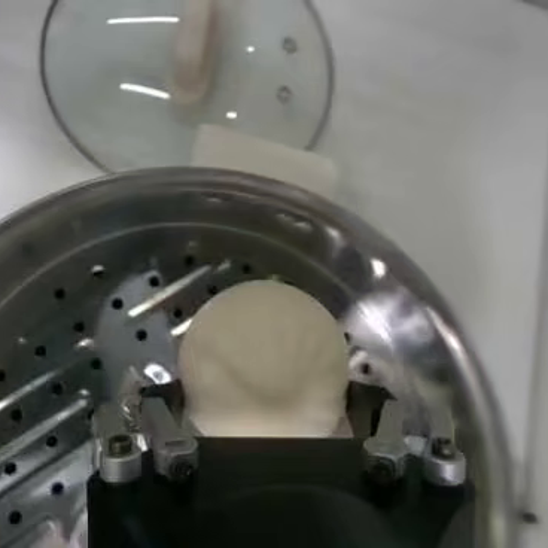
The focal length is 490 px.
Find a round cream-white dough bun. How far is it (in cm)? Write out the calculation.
Position in the image: (264, 374)
Edge pixels: (179, 358), (346, 358)
Size in the image = 346 − 179 = 167 px
Actual size ≈ 7.9 cm
Depth = focal length × actual size / size in the image = 490 × 7.9 / 167 = 23.2 cm
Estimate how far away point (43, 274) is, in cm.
27.7
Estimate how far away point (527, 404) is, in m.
0.47
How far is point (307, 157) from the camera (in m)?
0.27
